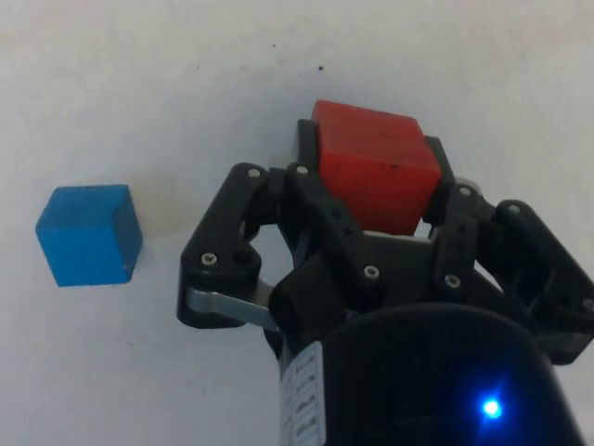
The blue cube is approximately 7.3 centimeters in width.
